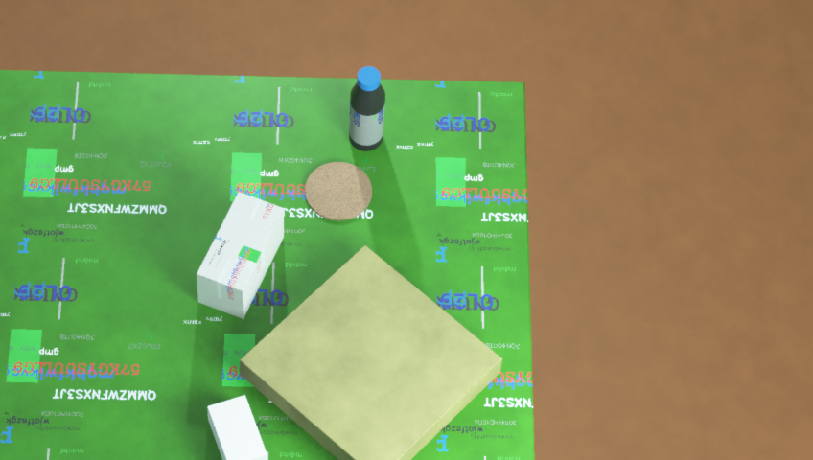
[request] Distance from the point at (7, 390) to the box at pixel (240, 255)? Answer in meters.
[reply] 0.34
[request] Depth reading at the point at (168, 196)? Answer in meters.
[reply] 3.37
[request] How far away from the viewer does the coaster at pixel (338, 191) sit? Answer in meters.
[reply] 3.38
